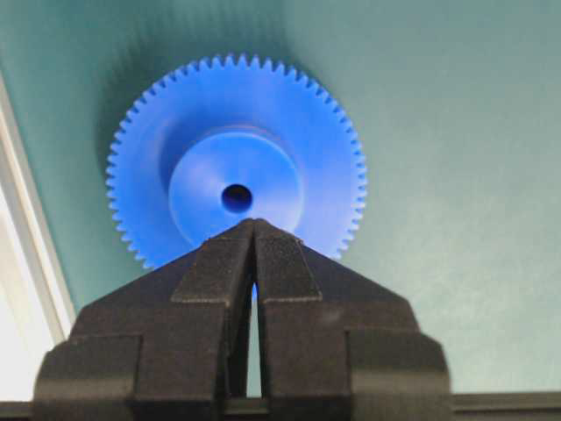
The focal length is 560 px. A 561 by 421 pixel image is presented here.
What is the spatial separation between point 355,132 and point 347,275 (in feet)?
0.382

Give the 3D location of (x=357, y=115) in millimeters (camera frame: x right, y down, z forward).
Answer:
(35, -37, 227)

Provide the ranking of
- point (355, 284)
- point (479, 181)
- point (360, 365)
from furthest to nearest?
point (479, 181), point (355, 284), point (360, 365)

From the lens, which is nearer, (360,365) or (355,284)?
(360,365)

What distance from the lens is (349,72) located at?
0.727ft

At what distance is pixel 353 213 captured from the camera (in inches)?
8.92

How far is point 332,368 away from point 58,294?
18.8cm

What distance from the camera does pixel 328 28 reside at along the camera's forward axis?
216 mm

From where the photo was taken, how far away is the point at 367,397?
75 mm

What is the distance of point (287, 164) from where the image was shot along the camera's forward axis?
21.2 centimetres

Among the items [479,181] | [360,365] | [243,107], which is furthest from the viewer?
[479,181]

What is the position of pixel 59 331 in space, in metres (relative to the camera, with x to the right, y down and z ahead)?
(-0.091, 0.054, 0.240)

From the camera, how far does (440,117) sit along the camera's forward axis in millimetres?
228

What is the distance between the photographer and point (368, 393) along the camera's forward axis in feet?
0.246

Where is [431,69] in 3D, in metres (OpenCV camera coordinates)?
(0.064, -0.055, 0.222)

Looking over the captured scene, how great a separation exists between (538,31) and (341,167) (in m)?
0.094

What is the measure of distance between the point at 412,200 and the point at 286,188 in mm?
61

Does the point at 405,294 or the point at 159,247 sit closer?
the point at 159,247

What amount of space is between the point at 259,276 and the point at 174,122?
0.373 feet

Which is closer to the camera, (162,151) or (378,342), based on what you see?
(378,342)

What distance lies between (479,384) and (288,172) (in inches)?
5.96

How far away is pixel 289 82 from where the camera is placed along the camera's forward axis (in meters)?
0.210

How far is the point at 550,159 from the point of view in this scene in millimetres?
235
